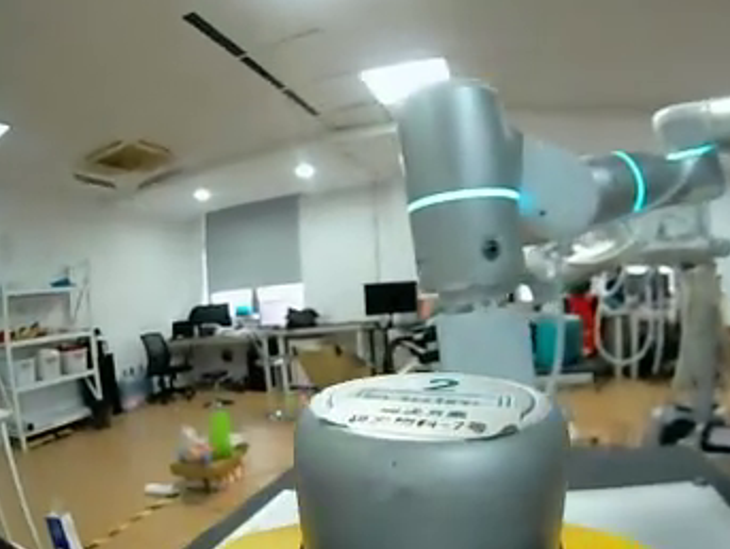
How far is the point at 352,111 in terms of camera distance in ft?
12.11

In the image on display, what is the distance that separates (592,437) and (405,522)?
2987 mm

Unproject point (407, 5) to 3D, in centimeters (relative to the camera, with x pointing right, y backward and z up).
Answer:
(17.1, -221.5, 152.9)

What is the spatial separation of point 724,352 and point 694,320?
0.24 m

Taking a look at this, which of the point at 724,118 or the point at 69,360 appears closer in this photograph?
the point at 724,118

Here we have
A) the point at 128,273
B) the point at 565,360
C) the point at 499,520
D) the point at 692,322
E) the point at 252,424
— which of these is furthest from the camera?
the point at 128,273

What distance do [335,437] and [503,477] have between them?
0.089 feet

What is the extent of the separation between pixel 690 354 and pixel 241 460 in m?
2.81

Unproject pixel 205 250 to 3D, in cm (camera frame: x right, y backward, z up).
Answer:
(-219.7, -593.4, 37.7)

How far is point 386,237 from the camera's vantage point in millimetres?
5446

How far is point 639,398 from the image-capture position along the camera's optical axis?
3193 mm

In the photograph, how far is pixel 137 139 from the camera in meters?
3.56

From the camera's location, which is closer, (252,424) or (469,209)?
(469,209)

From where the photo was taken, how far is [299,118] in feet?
12.16

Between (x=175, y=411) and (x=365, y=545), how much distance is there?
5.11 meters

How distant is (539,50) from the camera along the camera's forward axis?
262.1 cm

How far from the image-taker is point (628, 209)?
521mm

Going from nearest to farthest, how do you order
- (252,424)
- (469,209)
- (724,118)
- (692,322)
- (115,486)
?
(469,209) → (724,118) → (692,322) → (115,486) → (252,424)

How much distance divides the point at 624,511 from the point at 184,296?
6069 millimetres

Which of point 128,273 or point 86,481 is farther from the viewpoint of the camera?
point 128,273

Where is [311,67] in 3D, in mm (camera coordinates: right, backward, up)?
(-410, -2887, 1439)

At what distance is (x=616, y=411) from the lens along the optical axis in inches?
115.80

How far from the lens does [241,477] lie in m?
2.58
